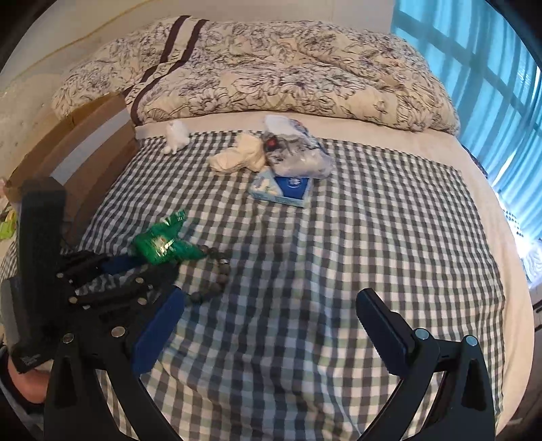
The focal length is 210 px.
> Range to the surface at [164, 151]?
Maybe 34.0 centimeters.
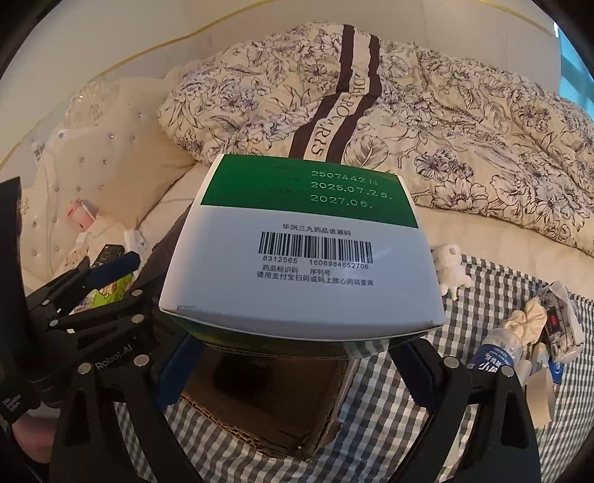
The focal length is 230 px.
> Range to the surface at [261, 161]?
Maybe 10.0 centimeters.
